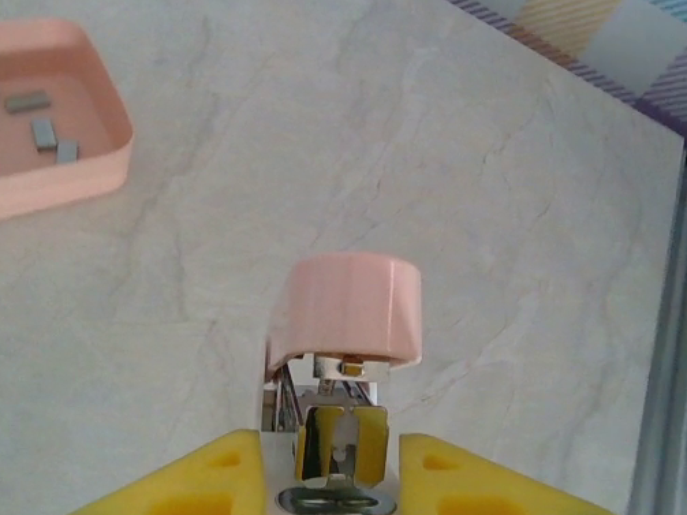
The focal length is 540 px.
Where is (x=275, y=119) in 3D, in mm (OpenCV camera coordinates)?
(-55, -111, 432)

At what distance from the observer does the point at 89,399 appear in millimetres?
280

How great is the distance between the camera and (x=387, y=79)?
50.0cm

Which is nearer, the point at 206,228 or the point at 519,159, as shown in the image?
the point at 206,228

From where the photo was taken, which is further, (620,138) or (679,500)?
(620,138)

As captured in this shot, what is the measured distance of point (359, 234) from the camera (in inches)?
15.44

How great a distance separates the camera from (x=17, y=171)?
0.338 meters

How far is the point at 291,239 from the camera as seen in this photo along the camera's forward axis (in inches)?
14.67

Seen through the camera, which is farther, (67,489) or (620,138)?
(620,138)

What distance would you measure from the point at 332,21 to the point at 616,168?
313 millimetres

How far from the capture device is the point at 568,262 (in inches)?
17.22

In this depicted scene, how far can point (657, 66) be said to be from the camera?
612 millimetres

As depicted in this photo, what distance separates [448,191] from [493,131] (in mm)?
103

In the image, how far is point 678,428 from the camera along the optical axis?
0.376 m

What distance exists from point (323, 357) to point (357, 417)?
0.41 inches

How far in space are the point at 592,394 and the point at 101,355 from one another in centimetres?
32.0

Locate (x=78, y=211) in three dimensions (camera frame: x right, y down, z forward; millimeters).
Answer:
(-170, -30, 338)

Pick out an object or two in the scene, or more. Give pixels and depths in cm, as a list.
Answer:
- pink stapler (351,306): 7.8 cm
- salmon tray (37,194): 31.1 cm
- staples (27,101): 36.4 cm
